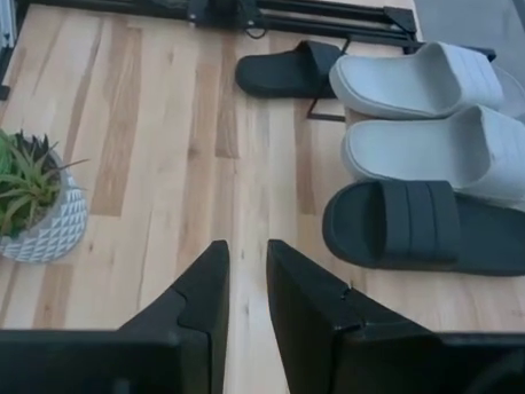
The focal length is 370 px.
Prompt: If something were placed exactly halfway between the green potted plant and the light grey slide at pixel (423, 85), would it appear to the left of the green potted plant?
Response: no

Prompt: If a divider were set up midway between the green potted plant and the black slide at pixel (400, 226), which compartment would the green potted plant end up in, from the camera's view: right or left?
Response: left

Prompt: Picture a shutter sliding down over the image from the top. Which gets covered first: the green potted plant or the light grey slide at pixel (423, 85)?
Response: the light grey slide

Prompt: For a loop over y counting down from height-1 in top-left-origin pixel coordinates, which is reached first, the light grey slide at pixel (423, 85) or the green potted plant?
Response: the green potted plant

